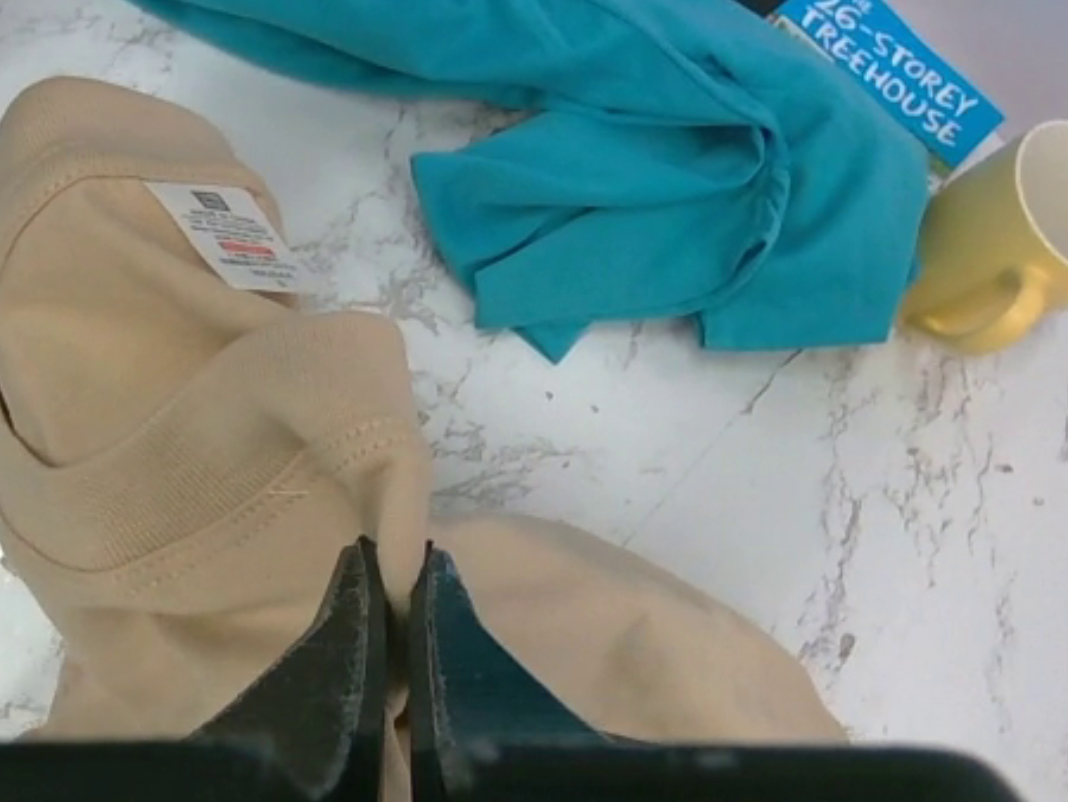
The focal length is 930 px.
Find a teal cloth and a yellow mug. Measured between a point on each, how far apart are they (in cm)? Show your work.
Teal cloth: pixel (698, 169), depth ~ 41.5 cm
Yellow mug: pixel (990, 245), depth ~ 41.4 cm
Difference in the image plane ~ 13.6 cm
Depth difference = 41.5 - 41.4 = 0.1 cm
Straight-line distance = sqrt(difference in the image plane**2 + depth difference**2) = sqrt(13.6**2 + 0.1**2) = 13.6 cm
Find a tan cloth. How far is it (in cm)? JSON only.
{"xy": [183, 442], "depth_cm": 15.8}
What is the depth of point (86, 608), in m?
0.176
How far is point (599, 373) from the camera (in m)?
0.438
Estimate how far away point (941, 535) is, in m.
0.467
